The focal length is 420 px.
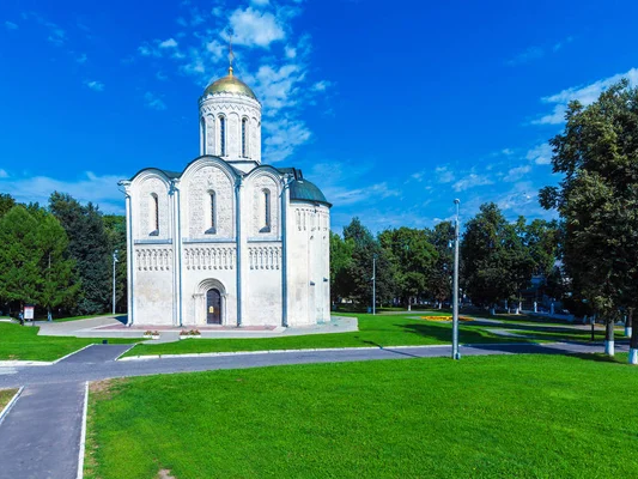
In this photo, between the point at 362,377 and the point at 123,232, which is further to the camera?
the point at 123,232

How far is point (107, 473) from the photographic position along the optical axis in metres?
7.60

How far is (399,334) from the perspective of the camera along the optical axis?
25.6m

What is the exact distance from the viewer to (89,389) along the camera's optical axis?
43.8 feet

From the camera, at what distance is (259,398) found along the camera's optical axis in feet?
37.9

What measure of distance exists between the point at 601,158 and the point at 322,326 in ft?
67.0

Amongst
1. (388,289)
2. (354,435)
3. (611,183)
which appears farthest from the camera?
(388,289)

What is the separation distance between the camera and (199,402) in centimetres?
1128

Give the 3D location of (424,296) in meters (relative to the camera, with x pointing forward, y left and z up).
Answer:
(65.39, -16.29, -8.82)

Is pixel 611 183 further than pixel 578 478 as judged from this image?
Yes

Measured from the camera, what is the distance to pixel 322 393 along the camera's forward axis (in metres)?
11.9

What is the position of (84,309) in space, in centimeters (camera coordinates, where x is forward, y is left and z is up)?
(4344, 2458, -733)

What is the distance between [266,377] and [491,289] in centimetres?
4081

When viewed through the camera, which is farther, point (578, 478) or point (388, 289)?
point (388, 289)

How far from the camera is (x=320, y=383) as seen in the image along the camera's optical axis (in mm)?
12971

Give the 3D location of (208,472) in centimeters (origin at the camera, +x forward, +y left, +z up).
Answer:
(741, 196, -414)

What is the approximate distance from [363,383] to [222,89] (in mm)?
29180

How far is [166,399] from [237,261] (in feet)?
65.9

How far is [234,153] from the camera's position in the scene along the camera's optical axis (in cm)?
3490

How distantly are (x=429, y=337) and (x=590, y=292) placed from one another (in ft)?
30.0

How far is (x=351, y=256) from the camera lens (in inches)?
2314

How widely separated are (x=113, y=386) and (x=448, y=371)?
11240 mm

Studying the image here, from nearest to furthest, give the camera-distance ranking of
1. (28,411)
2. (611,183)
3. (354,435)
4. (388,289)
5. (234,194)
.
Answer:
1. (354,435)
2. (28,411)
3. (611,183)
4. (234,194)
5. (388,289)
